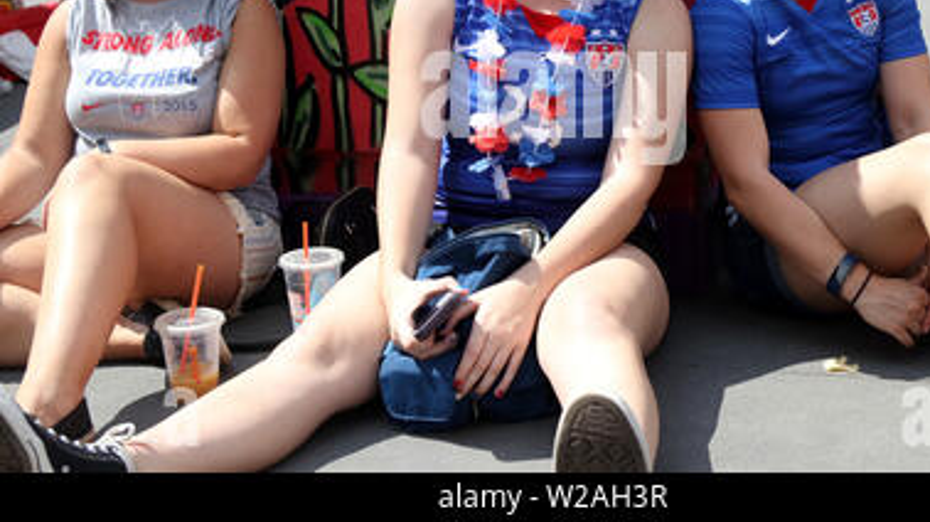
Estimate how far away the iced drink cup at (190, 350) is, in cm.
306.8
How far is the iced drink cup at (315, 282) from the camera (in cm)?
334.6
